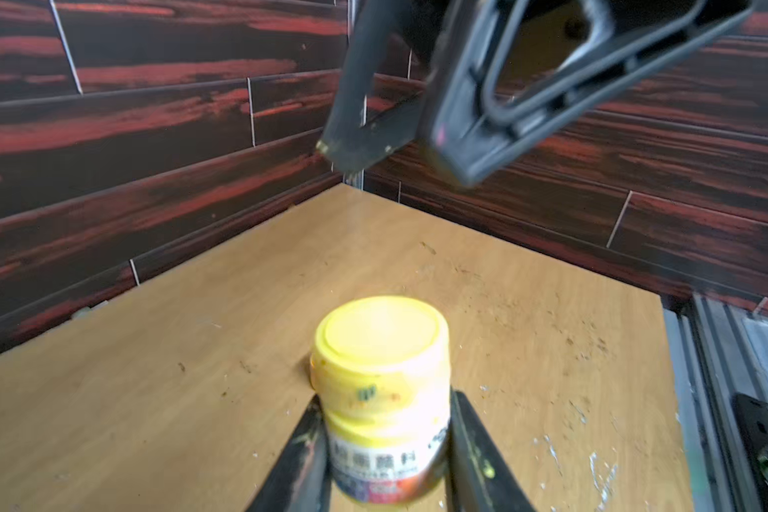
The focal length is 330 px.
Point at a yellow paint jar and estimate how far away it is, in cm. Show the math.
Position in the image: (382, 353)
Endpoints: (320, 400), (449, 400)
Size in pixels = 449 − 320 = 129 px
Actual size ≈ 2.9 cm
Distance from the camera = focal length × actual size / size in pixels = 330 × 2.9 / 129 = 7.4 cm
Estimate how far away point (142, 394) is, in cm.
35.9
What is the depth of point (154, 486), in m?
0.29
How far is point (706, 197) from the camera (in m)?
0.52
